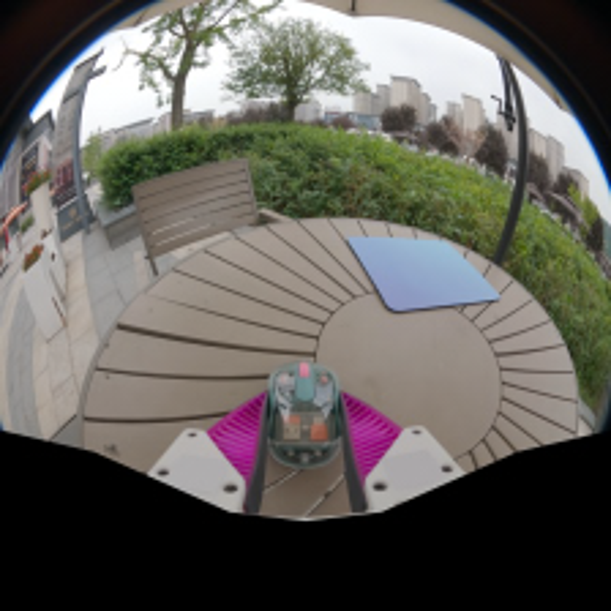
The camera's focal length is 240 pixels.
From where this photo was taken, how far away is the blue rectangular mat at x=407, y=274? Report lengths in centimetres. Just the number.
36.5
